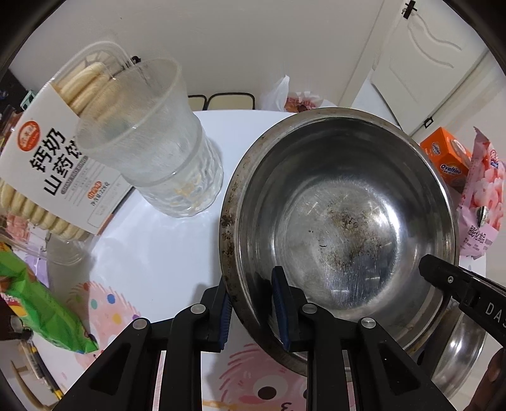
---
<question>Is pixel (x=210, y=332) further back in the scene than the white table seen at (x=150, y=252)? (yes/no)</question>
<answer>No</answer>
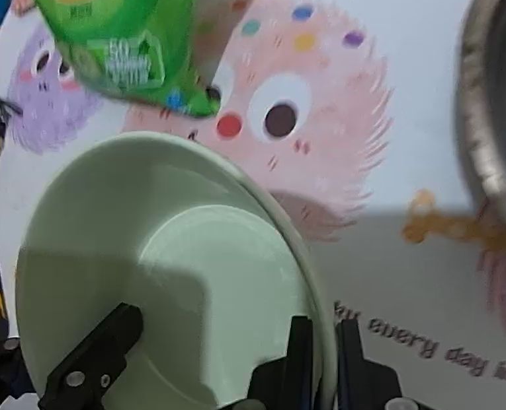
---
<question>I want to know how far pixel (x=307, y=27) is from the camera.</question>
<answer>0.226 m</answer>
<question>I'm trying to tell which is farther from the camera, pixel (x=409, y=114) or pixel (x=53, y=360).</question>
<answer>Pixel (x=409, y=114)</answer>
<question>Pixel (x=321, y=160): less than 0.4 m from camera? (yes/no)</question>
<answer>Yes</answer>
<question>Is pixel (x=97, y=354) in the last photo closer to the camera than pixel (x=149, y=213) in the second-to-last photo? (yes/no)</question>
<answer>Yes</answer>
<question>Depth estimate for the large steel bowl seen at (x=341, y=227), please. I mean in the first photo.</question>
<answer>0.149 m</answer>
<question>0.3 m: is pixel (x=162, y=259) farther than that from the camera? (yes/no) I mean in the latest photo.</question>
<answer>No</answer>
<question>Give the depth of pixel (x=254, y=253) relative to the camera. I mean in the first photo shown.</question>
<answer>0.116 m</answer>
